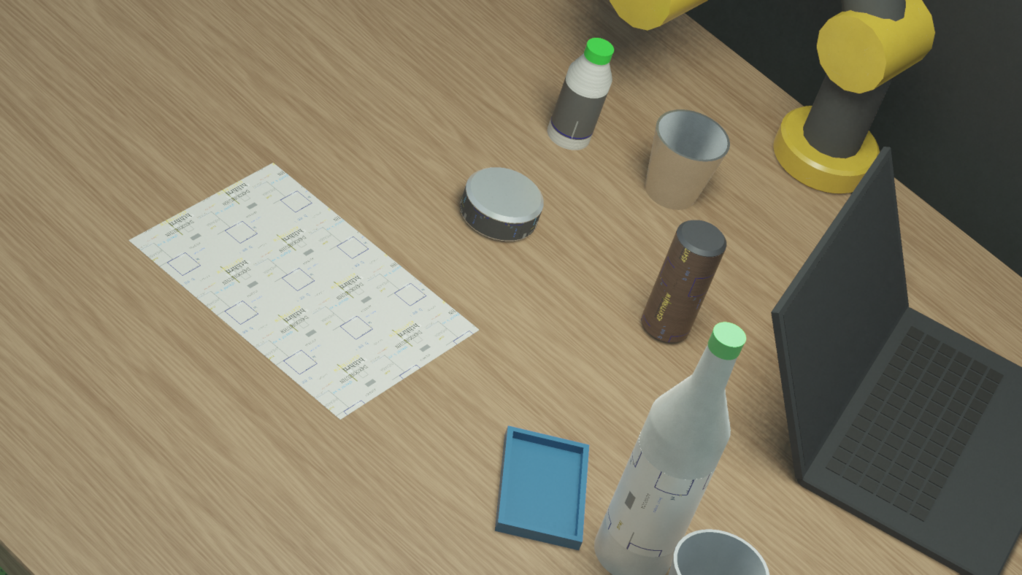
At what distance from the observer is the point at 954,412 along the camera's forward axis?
2809 mm

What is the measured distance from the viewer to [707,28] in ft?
10.992

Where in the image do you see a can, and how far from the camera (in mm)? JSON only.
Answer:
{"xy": [683, 281], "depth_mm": 2725}

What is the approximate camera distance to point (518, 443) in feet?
8.611

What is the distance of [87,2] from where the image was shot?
2.940 metres

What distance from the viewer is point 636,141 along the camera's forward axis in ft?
9.893

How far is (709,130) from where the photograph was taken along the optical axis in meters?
2.944

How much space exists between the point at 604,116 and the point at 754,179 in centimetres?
18.4

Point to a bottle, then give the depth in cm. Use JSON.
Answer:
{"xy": [582, 96], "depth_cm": 292.3}

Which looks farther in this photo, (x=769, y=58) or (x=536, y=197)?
(x=769, y=58)

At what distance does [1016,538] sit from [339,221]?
76.2cm

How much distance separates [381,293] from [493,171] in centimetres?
21.4

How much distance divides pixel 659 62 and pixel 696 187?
0.861 feet

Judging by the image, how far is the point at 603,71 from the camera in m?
2.912

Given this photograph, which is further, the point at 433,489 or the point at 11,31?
the point at 11,31

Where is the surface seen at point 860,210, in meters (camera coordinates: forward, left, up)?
(2.750, -0.357, 0.079)

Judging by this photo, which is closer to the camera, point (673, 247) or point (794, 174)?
point (673, 247)

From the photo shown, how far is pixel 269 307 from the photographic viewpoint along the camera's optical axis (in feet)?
8.773

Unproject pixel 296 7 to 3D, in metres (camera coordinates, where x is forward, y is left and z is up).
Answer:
(3.029, 0.242, 0.315)
